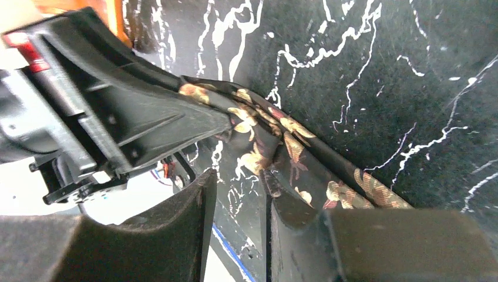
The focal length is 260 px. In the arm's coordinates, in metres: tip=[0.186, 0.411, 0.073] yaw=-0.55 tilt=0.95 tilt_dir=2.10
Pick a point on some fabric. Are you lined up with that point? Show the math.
Fabric: at (272, 143)
Where the gripper would land if it went straight down: (284, 151)
Error right in the picture: about -0.007 m
Error up in the picture: about 0.005 m
Picture right, in the arm's axes = (cos(yaw), sin(yaw)) = (cos(-0.55), sin(-0.55)) = (0.853, -0.523)
Picture up, in the arm's axes = (-sin(yaw), cos(yaw)) = (0.523, 0.853)
Move = error right * picture right + error up * picture up = -0.007 * (0.853, -0.523) + 0.005 * (0.523, 0.853) = (-0.003, 0.008) m
Goal = tip + move = (0.186, 0.411) + (-0.003, 0.008) = (0.183, 0.419) m
Distance to move = sqrt((-0.003)^2 + 0.008^2) = 0.009 m
Lined up (within 0.02 m)? 0.009 < 0.02, so yes
